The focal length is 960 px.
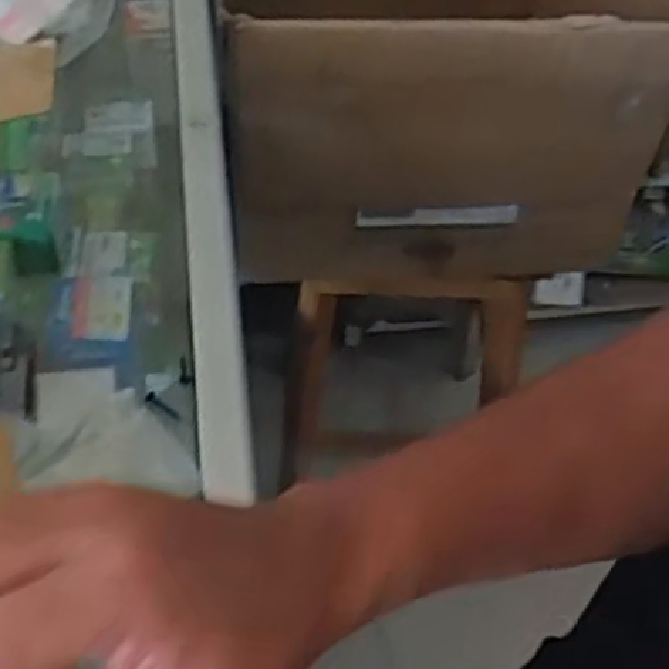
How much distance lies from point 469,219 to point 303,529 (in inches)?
28.77

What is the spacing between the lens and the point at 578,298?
6.271ft

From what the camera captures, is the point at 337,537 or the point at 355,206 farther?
the point at 355,206

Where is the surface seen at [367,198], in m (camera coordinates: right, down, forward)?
(0.033, -0.141, 0.983)

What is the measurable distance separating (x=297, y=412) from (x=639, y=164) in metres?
1.251

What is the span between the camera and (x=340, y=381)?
2076 millimetres

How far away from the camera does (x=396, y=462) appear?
0.377 m

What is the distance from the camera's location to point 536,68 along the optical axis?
868 millimetres

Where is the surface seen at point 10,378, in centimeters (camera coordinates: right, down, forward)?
(-23.8, 3.2, 70.6)

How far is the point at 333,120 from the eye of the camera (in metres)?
0.890

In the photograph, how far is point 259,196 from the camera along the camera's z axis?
3.169 feet

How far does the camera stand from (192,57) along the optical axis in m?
0.717

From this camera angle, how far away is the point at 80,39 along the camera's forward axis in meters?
0.732

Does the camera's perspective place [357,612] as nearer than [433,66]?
Yes

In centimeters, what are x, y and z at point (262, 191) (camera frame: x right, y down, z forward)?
(-7.3, -14.5, 95.8)

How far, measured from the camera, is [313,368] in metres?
2.058

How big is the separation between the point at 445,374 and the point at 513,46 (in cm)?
118.1

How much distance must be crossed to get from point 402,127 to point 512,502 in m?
0.589

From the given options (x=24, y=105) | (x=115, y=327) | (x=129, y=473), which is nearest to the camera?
(x=129, y=473)

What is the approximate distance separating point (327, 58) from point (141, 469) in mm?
464

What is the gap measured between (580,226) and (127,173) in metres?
0.502

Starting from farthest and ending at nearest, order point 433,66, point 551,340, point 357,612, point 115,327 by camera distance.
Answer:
point 551,340 > point 433,66 > point 115,327 > point 357,612

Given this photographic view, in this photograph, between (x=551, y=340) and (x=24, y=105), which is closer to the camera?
(x=24, y=105)
